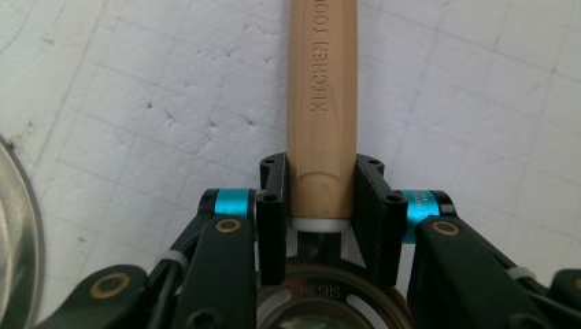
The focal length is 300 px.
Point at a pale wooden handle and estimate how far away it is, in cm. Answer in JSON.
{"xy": [321, 102], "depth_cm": 8.2}
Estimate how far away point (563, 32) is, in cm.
11.8
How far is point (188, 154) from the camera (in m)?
0.111
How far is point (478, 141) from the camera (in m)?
0.114
